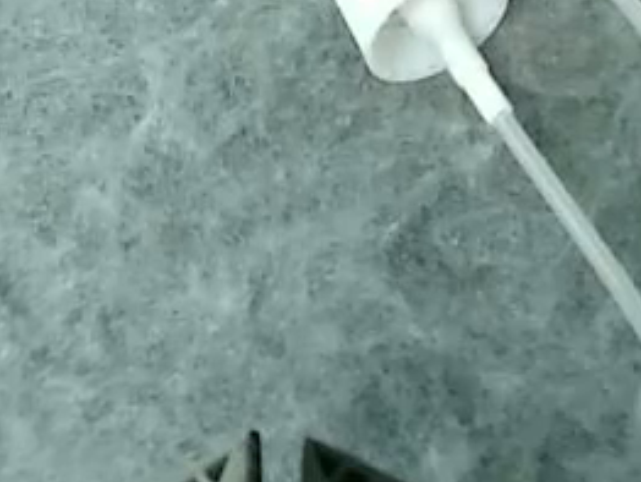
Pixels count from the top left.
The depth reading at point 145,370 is 6.6 inches.
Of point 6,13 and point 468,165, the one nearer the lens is point 468,165.
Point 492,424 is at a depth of 6.1 inches.
